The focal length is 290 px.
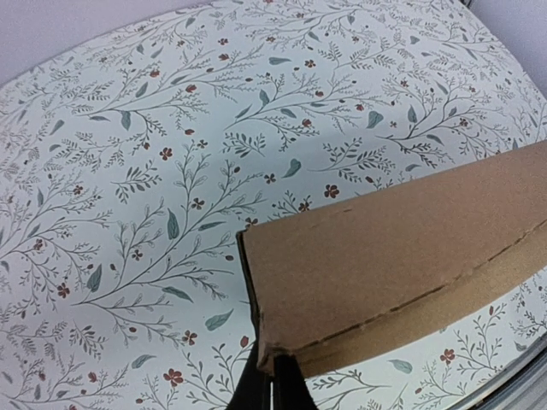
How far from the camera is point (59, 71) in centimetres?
40.4

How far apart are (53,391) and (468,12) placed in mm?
1025

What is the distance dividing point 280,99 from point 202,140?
0.113 m

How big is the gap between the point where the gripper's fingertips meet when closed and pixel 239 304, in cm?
18.7

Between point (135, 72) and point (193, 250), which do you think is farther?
point (135, 72)

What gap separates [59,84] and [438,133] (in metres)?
0.609

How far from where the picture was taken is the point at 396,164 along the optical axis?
0.326m

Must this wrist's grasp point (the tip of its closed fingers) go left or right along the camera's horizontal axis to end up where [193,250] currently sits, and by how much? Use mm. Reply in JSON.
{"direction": "left", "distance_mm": 79}

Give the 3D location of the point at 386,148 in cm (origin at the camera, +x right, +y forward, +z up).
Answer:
(14.2, 33.4, 6.4)

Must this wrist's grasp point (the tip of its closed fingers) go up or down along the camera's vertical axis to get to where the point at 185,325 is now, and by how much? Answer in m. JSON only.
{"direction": "down", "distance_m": 0.070}

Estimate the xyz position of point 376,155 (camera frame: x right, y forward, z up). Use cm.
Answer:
(12.6, 33.0, 5.4)

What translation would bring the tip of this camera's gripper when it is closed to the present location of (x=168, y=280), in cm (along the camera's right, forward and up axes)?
(-10.4, 18.6, -2.9)

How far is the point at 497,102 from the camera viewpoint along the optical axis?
1.226 feet

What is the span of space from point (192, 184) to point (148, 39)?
303 mm

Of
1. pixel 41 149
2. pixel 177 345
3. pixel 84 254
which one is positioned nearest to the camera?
pixel 177 345

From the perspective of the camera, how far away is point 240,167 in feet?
1.063

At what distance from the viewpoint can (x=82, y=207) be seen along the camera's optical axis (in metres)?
0.307

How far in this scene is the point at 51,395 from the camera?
0.221 metres

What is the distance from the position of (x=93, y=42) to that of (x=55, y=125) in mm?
198

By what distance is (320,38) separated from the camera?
410 millimetres

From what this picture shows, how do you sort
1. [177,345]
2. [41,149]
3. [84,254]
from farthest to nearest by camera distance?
[41,149] > [84,254] > [177,345]

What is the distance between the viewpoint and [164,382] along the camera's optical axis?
239 mm

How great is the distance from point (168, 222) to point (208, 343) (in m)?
0.133

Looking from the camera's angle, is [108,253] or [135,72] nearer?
[108,253]

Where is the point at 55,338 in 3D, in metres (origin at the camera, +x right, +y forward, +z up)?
(-0.250, 0.248, -0.160)

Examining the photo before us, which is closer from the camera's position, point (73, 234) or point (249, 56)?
point (73, 234)

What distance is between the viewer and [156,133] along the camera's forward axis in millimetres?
343
